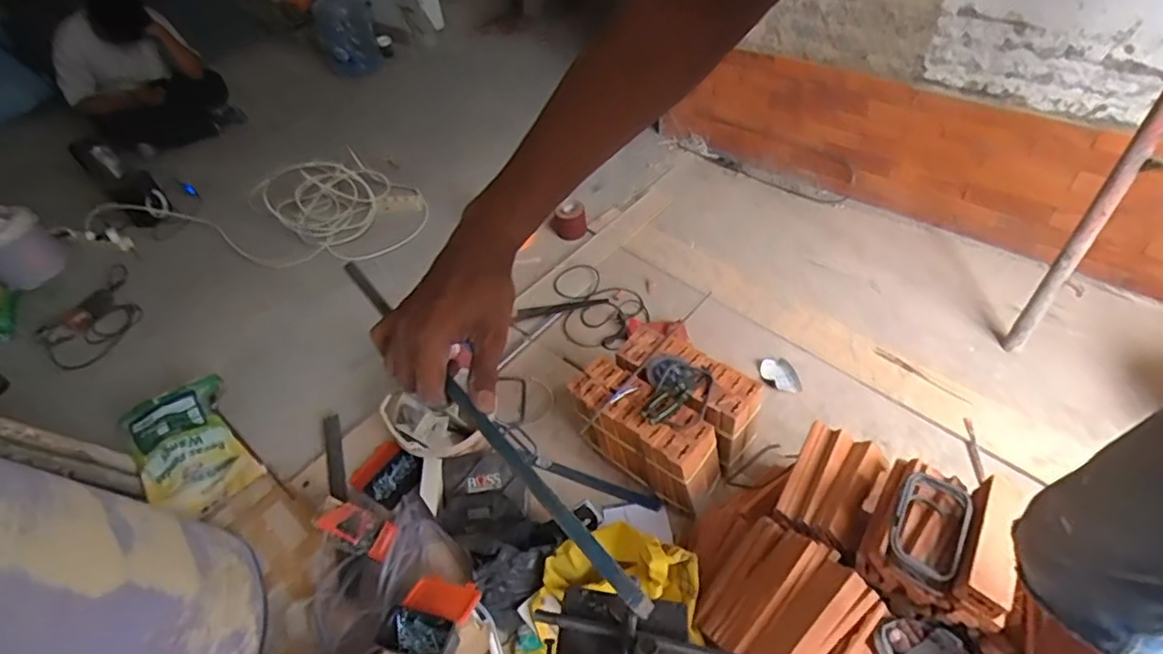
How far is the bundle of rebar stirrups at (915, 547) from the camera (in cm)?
98.9
